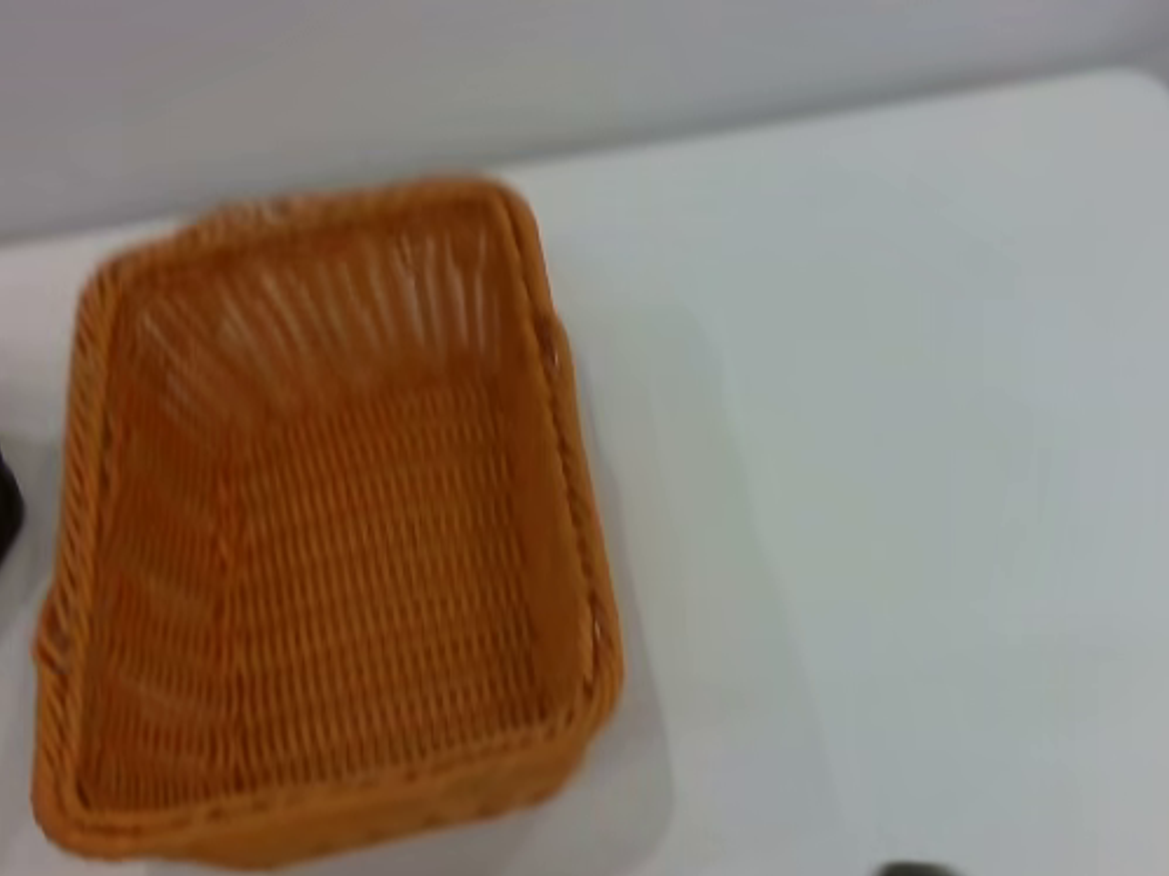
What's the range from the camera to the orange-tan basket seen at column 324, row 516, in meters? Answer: about 0.608 meters
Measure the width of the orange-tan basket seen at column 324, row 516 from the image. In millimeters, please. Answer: about 190 millimeters
